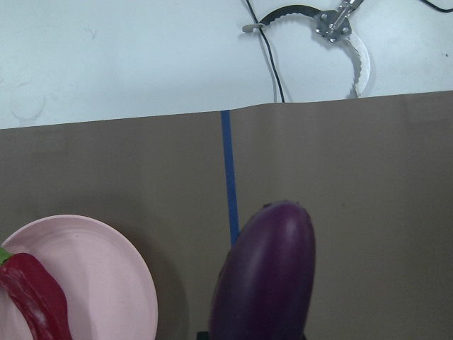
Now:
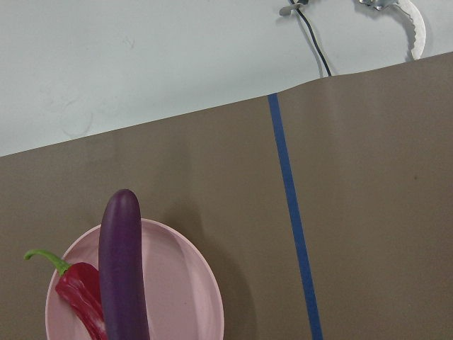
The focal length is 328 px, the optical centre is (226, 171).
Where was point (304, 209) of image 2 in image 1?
[242, 221]
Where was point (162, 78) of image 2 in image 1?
[122, 73]
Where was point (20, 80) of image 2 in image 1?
out of view
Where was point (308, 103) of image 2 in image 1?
[257, 124]
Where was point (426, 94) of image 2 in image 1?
[359, 130]
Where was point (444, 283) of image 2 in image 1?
[354, 297]
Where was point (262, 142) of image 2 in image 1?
[212, 154]
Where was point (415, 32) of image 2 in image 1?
[360, 68]
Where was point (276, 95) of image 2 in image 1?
[228, 112]
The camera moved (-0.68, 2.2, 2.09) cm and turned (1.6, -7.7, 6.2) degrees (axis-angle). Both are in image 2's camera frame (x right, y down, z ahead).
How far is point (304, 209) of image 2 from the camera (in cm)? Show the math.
In image 1: (242, 221)
Lens distortion: small
Without the rotation = (242, 221) rotated by (-1.6, 7.7, -6.2) degrees = (293, 227)
Shift in y = 227 - 209 = 18 px
Pixels from centre = 227 - 171 = 56 px
Depth = (focal length × move down - pixels from centre × move ahead) / shift = (328 × 2.2 - 56 × 2.09) / 18 = (721.6 - 117.04) / 18 = 604.56 / 18 = 33.6 cm
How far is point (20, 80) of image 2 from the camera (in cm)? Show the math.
In image 1: out of view, so can't triangulate
Estimated depth ≈ 55.6 cm
